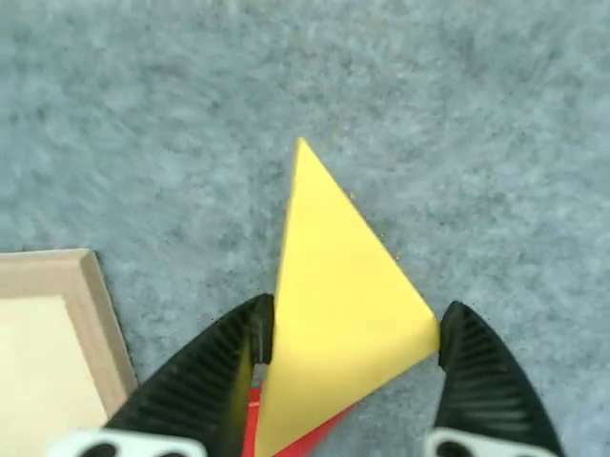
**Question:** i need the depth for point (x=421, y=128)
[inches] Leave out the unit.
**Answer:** 4.6

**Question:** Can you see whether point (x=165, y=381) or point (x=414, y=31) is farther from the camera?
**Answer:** point (x=414, y=31)

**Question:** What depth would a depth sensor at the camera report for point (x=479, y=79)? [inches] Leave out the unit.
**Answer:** 4.4

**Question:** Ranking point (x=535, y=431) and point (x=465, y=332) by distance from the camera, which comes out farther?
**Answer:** point (x=465, y=332)

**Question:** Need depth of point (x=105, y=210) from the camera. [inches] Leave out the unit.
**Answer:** 5.1

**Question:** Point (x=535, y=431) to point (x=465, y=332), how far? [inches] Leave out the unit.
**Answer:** 1.3

